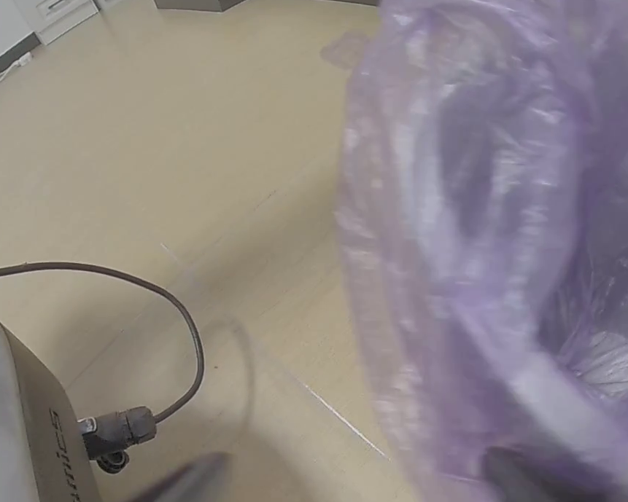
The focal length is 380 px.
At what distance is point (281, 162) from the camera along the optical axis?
0.518 meters

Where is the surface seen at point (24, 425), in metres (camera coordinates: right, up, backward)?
(-0.125, -0.072, -0.131)

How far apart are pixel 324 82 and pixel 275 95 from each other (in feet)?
0.287

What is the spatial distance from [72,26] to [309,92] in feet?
7.090

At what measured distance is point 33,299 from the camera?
0.492 meters

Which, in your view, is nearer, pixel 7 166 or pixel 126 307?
pixel 126 307

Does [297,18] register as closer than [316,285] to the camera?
No

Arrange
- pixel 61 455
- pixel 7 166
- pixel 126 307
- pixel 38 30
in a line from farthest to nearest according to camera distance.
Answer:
pixel 38 30 > pixel 7 166 > pixel 126 307 > pixel 61 455

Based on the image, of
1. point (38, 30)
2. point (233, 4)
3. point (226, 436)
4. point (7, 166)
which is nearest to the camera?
point (226, 436)

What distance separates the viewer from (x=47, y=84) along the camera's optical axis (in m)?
1.187

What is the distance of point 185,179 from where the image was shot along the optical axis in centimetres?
55.2

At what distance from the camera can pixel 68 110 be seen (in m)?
0.918

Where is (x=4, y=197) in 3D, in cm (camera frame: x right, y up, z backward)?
(-71.0, 12.7, -73.3)

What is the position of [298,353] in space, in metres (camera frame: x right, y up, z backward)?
(-0.015, -0.095, -0.344)

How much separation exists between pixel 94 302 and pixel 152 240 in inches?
4.36

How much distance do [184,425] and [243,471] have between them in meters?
0.075

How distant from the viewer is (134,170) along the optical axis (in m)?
0.611

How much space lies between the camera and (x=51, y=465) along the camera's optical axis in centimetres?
12.9

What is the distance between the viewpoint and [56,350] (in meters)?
0.423

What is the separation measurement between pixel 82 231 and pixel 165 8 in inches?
47.33

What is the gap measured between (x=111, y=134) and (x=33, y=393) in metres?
0.712

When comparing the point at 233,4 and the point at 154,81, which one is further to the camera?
the point at 233,4

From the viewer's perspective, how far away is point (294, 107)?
0.597 m
